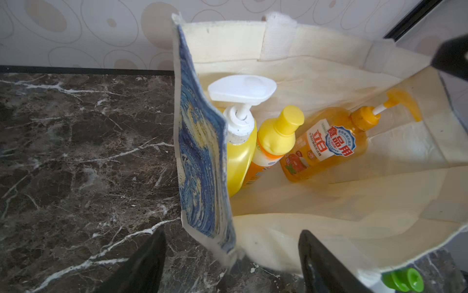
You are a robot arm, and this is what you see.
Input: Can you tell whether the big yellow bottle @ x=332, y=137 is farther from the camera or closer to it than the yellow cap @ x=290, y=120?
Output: farther
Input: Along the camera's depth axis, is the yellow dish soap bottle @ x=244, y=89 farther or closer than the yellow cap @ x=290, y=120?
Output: closer
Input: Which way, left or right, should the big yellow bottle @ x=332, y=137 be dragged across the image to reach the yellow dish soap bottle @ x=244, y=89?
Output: left
